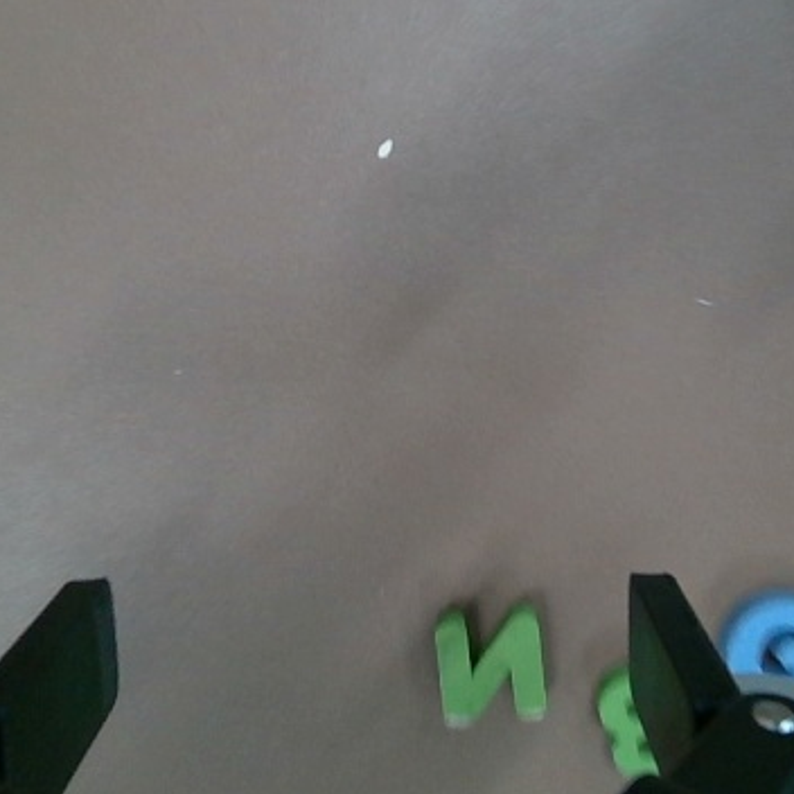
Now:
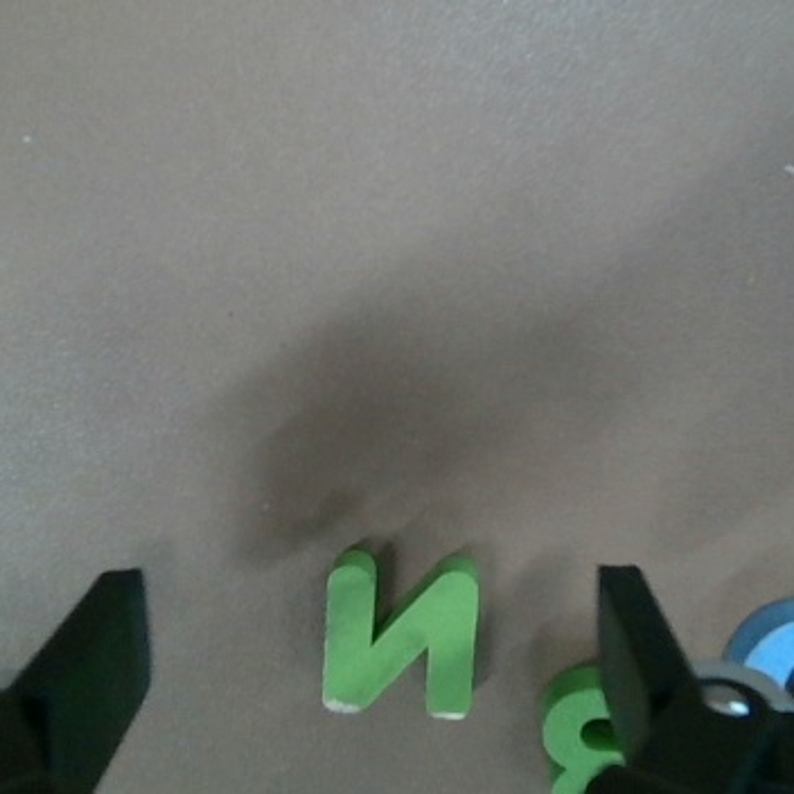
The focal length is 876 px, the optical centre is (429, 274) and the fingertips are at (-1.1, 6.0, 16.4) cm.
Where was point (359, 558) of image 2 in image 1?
[453, 617]
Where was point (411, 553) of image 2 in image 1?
[488, 606]
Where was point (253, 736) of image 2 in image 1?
[399, 754]
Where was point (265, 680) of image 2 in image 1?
[401, 712]
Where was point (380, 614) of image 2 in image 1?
[473, 652]
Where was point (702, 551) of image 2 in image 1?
[688, 567]
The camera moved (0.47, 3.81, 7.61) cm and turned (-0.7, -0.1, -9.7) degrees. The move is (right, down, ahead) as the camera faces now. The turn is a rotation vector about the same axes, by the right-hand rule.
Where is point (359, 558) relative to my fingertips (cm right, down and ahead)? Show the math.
Same point in image 1: (453, 617)
Lens distortion: small
Without the rotation = (453, 617) rotated by (0.7, 0.1, 9.7) degrees = (397, 604)
Parallax in y = 604 - 558 = 46 px
Pixels from centre = 604 - 274 = 330 px
Depth = (focal length * move down - pixels from centre * move ahead) / parallax = (876 * 3.81 - 330 * 7.61) / 46 = (3337.56 - 2511.3) / 46 = 826.26 / 46 = 18.0 cm
Right of the camera = (x - centre x) * depth / focal length = (359 - 429) * 18.0 / 876 = -1.4 cm
Down from the camera = (y - centre y) * depth / focal length = (558 - 274) * 18.0 / 876 = 5.8 cm
From the fingertips = (right, down, depth) - fingertips = (-1.4, 5.8, 18.0) - (-1.1, 6.0, 16.4) = (-0.3, -0.2, 1.6) cm
Between the fingers? no
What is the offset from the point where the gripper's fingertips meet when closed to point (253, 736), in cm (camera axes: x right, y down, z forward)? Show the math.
Same point in image 1: (399, 754)
Lens distortion: small
Without the rotation = (399, 754) rotated by (0.7, 0.1, 9.7) degrees = (322, 728)
Parallax in x = 322 - 253 = 69 px
Pixels from centre = 322 - 429 = -107 px
Depth = (focal length * move right - pixels from centre * move ahead) / parallax = (876 * 0.47 - (-107) * 7.61) / 69 = (411.72 - (-814.27)) / 69 = 1225.99 / 69 = 17.8 cm
Right of the camera = (x - centre x) * depth / focal length = (253 - 429) * 17.8 / 876 = -3.6 cm
Down from the camera = (y - centre y) * depth / focal length = (736 - 274) * 17.8 / 876 = 9.4 cm
From the fingertips = (right, down, depth) - fingertips = (-3.6, 9.4, 17.8) - (-1.1, 6.0, 16.4) = (-2.5, 3.4, 1.4) cm
Between the fingers? no
